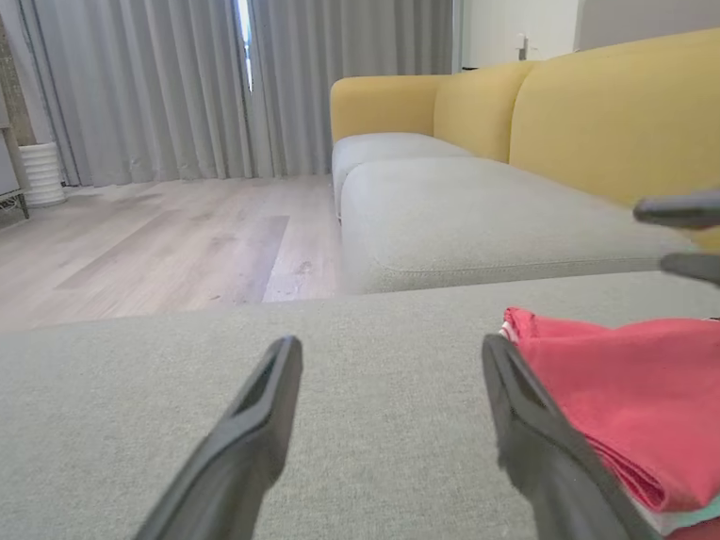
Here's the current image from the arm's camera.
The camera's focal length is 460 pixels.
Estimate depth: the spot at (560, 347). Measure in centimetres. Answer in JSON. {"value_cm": 24.3}
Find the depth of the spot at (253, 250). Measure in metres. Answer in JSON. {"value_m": 1.899}
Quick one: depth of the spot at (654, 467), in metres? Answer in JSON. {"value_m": 0.172}
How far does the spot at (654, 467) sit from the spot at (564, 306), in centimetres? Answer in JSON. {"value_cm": 23.3}
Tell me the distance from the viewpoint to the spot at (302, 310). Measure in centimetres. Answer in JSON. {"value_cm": 43.5}
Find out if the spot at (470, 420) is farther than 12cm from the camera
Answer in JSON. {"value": true}
